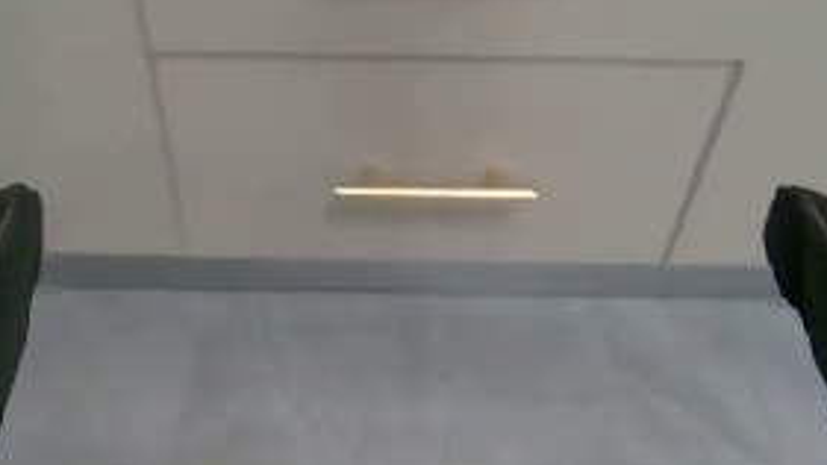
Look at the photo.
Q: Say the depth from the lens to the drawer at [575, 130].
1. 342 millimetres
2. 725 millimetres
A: 2
